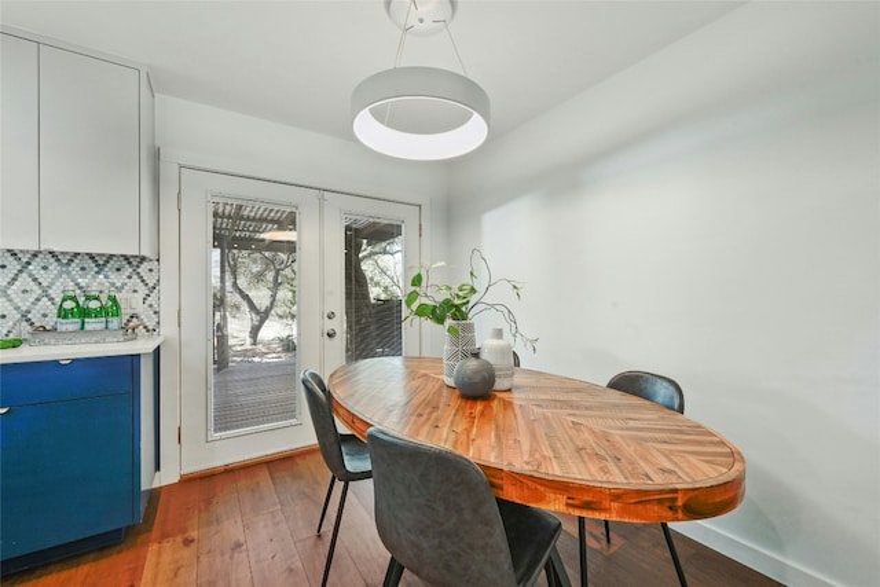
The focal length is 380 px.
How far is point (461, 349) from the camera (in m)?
1.651
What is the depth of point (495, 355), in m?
1.578
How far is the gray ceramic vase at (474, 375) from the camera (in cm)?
143.4
